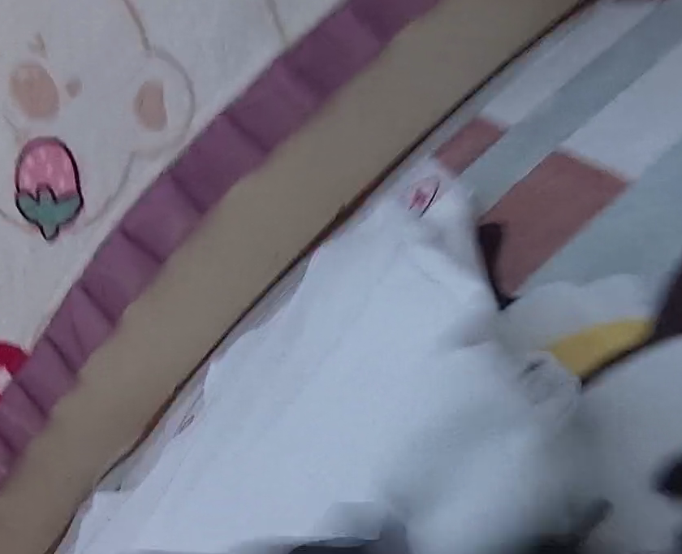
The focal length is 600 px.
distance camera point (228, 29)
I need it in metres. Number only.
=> 0.402
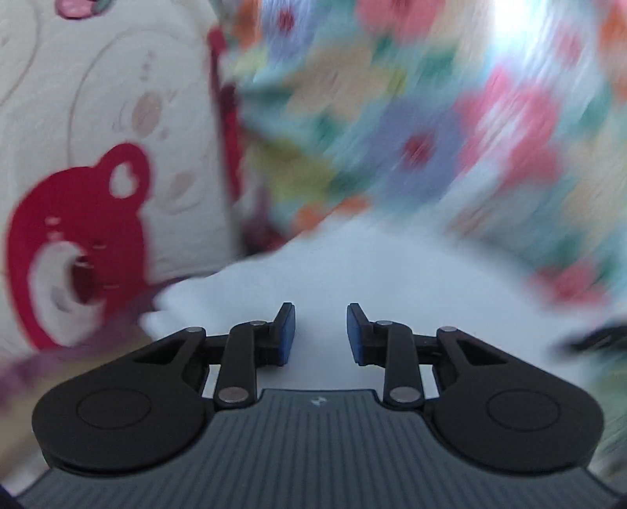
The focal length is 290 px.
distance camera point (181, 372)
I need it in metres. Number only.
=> 0.068
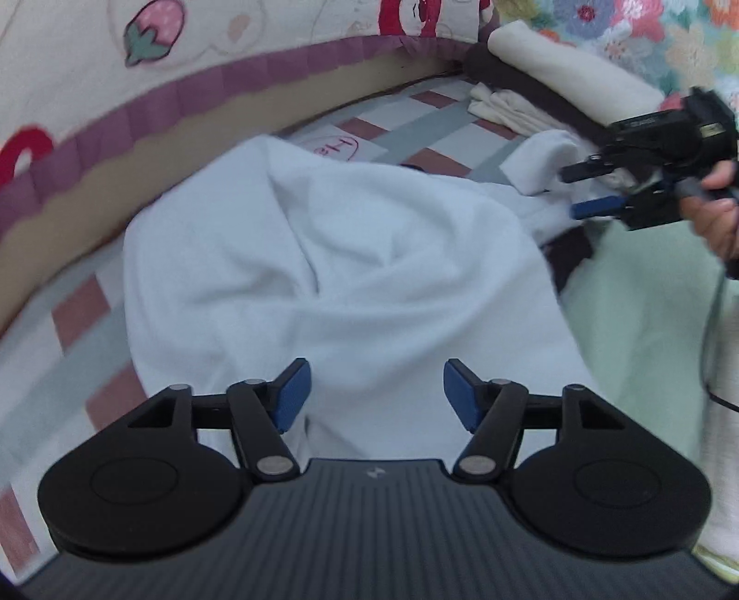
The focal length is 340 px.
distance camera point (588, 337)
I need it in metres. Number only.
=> 0.245
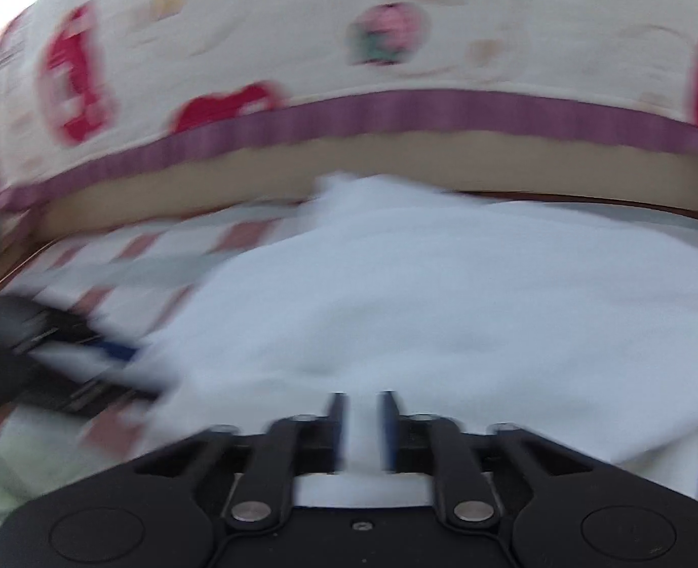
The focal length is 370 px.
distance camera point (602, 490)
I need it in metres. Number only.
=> 0.051
